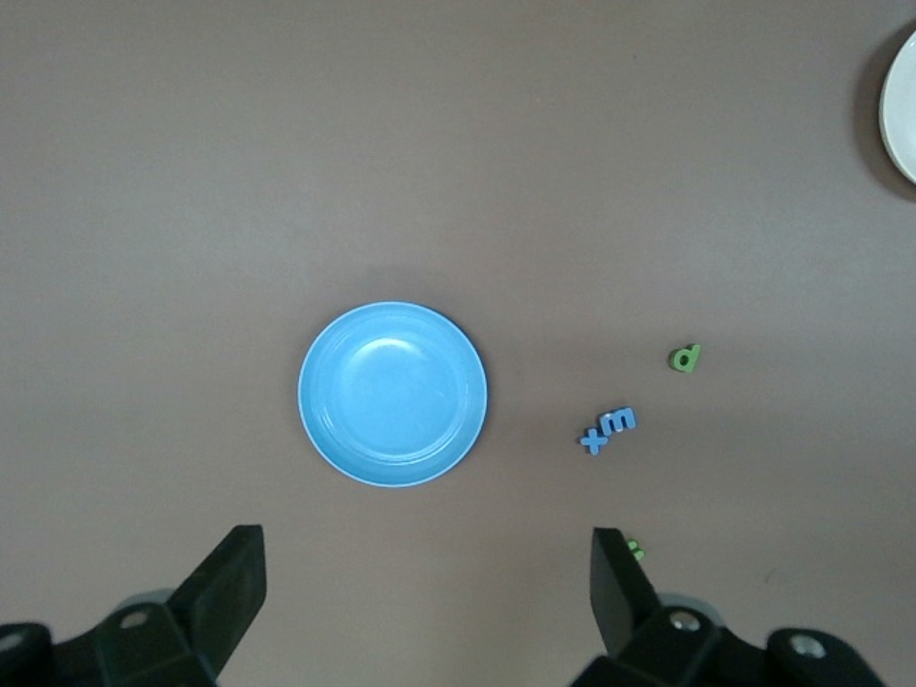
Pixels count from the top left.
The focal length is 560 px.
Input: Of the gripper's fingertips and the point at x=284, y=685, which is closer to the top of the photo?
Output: The gripper's fingertips
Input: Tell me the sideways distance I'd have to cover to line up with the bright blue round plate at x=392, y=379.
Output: Left 6.6 centimetres
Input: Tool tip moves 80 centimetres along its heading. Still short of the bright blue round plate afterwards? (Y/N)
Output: N
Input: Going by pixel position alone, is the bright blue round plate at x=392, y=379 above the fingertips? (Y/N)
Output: Y
